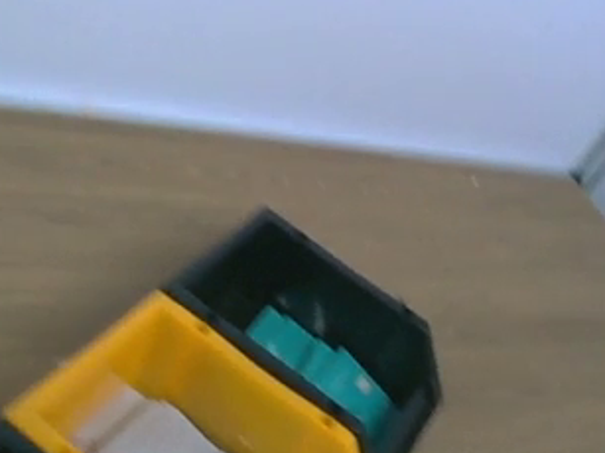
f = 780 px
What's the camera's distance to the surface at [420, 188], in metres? The surface at [420, 188] sits about 0.799 m away.
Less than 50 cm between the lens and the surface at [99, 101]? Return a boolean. false
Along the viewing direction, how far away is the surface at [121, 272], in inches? 21.9 in or so.
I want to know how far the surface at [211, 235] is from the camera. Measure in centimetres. Somewhere near 62.1 cm.
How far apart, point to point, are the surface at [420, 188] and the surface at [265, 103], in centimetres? It's about 18.5 cm.
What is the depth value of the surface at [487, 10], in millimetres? Maybe 745 mm.
